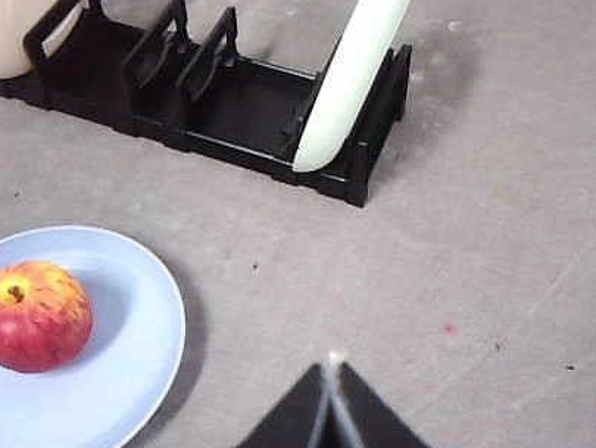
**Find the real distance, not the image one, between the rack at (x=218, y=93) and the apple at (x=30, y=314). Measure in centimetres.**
28.2 centimetres

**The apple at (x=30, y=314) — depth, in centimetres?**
42.4 centimetres

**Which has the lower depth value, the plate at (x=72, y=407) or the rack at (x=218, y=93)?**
the plate

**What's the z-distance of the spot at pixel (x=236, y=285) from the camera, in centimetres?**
51.9 centimetres

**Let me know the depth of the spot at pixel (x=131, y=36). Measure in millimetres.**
669 millimetres

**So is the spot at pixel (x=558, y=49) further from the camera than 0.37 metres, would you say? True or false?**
true

